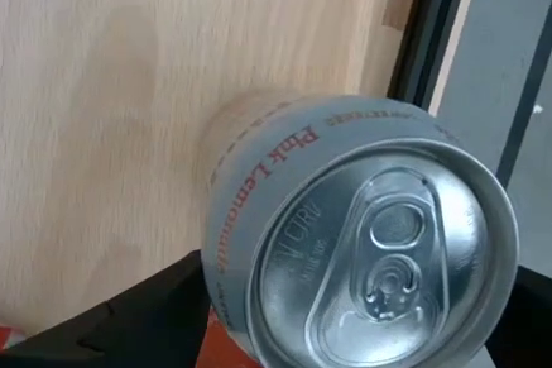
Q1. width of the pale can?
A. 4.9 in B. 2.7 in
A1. B

